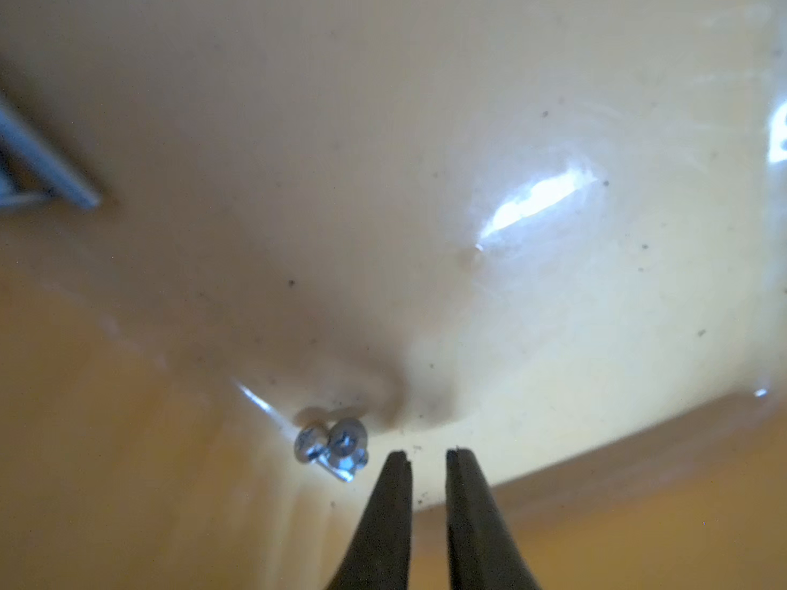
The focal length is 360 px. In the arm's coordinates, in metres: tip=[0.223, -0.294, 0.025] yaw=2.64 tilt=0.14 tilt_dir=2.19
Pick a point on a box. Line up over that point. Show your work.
Box: at (572, 88)
Where the gripper would land: (419, 433)
Offset right in the picture ≈ 0.028 m
Offset up in the picture ≈ 0.085 m
Picture right, in the arm's axes = (cos(yaw), sin(yaw)) = (cos(2.64), sin(2.64)) = (-0.877, 0.481)
Picture up, in the arm's axes = (-sin(yaw), cos(yaw)) = (-0.481, -0.877)
Move = offset right × picture right + offset up × picture up = 0.028 × (-0.877, 0.481) + 0.085 × (-0.481, -0.877) = (-0.065, -0.061) m
Target = tip + move = (0.223, -0.294) + (-0.065, -0.061) = (0.158, -0.355) m
Length of the move = √((-0.065)² + (-0.061)²) = 0.089 m
Lined up before moving (within 0.02 m)? 0.089 ≥ 0.02, so no
